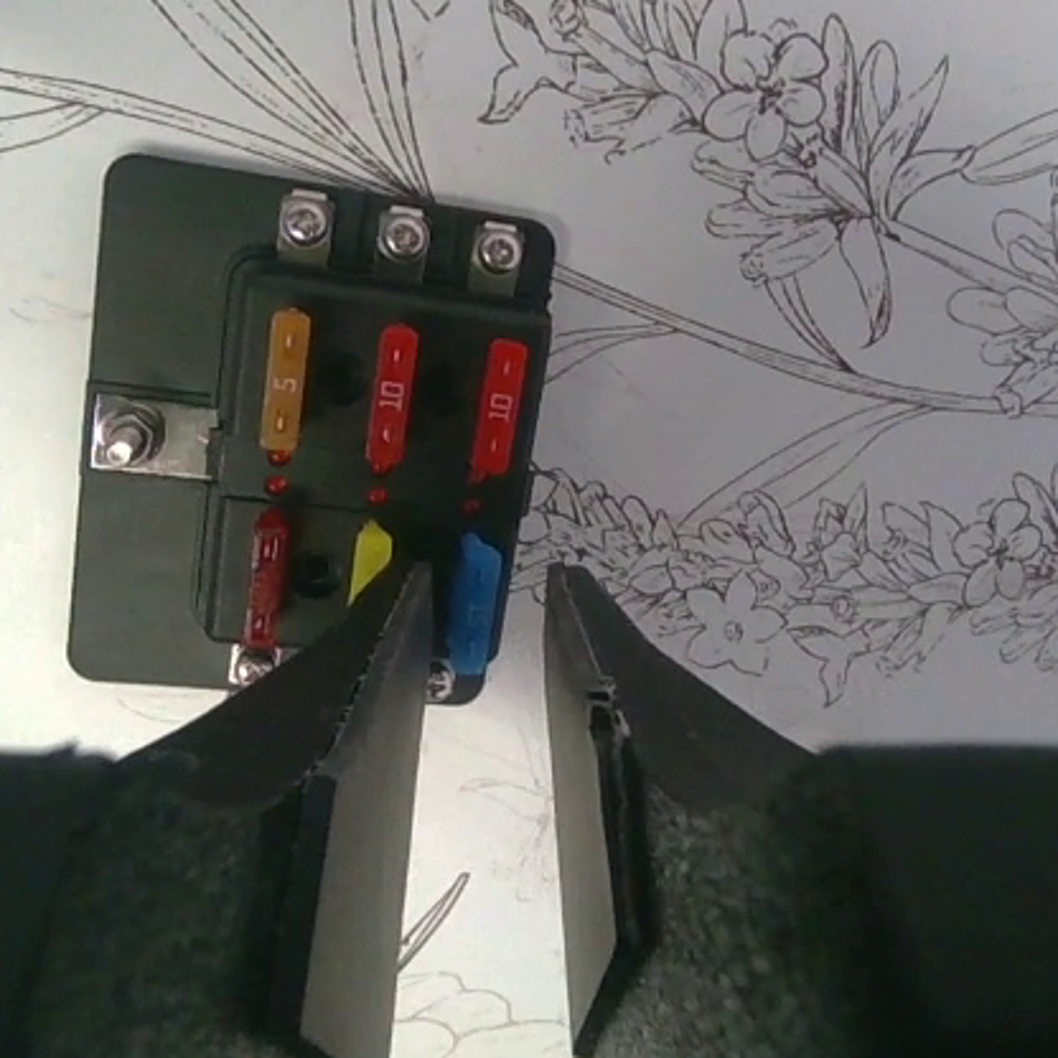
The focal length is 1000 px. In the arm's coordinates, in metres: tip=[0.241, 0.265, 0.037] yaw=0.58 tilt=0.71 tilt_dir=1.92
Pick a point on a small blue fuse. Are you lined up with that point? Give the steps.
Small blue fuse: at (474, 593)
Going straight down, the gripper lands at: (460, 580)
Error right in the picture ~ 0.003 m
Error up in the picture ~ -0.002 m
Picture right, in the arm's axes = (cos(yaw), sin(yaw)) = (cos(0.58), sin(0.58)) = (0.836, 0.548)
Picture up, in the arm's axes = (-sin(yaw), cos(yaw)) = (-0.548, 0.836)
Move = error right * picture right + error up * picture up = 0.003 * (0.836, 0.548) + (-0.002) * (-0.548, 0.836) = (0.004, 0.000) m
New position = tip + move = (0.241, 0.265) + (0.004, 0.000) = (0.245, 0.265) m
Length of the move = sqrt(0.004**2 + 0.000**2) = 0.004 m
Lined up (within 0.02 m)? 0.004 < 0.02, so yes
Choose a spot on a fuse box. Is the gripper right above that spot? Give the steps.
Fuse box: at (316, 377)
Going straight down, the gripper lands at: (460, 580)
Error right in the picture ~ -0.020 m
Error up in the picture ~ 0.031 m
Picture right, in the arm's axes = (cos(yaw), sin(yaw)) = (cos(0.58), sin(0.58)) = (0.836, 0.548)
Picture up, in the arm's axes = (-sin(yaw), cos(yaw)) = (-0.548, 0.836)
Move = error right * picture right + error up * picture up = -0.020 * (0.836, 0.548) + 0.031 * (-0.548, 0.836) = (-0.034, 0.015) m
New position = tip + move = (0.241, 0.265) + (-0.034, 0.015) = (0.207, 0.280) m
Length of the move = sqrt((-0.034)**2 + 0.015**2) = 0.037 m
Lined up (within 0.02 m)? 0.037 >= 0.02, so no
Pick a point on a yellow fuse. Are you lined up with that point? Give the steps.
Yellow fuse: at (293, 326)
Going straight down, the gripper lands at: (460, 580)
Error right in the picture ~ -0.022 m
Error up in the picture ~ 0.039 m
Picture right, in the arm's axes = (cos(yaw), sin(yaw)) = (cos(0.58), sin(0.58)) = (0.836, 0.548)
Picture up, in the arm's axes = (-sin(yaw), cos(yaw)) = (-0.548, 0.836)
Move = error right * picture right + error up * picture up = -0.022 * (0.836, 0.548) + 0.039 * (-0.548, 0.836) = (-0.040, 0.021) m
New position = tip + move = (0.241, 0.265) + (-0.040, 0.021) = (0.201, 0.286) m
Length of the move = sqrt((-0.040)**2 + 0.021**2) = 0.045 m
Lined up (within 0.02 m)? 0.045 >= 0.02, so no
